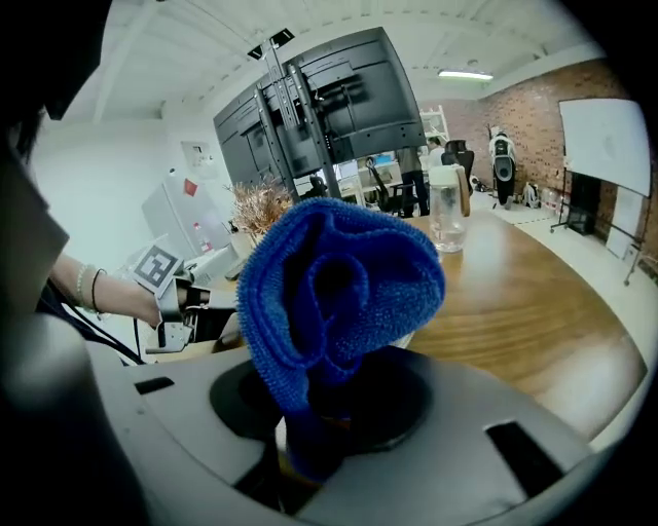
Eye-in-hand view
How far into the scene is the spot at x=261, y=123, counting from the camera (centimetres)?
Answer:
~60.4 centimetres
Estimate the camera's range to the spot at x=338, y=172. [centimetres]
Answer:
~238.4 centimetres
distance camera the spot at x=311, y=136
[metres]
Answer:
~0.617 metres
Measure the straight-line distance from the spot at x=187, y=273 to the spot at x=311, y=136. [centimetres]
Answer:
~75.9 centimetres
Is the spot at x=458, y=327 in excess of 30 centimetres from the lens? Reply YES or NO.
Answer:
NO
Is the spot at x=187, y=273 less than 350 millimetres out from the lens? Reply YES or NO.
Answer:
YES
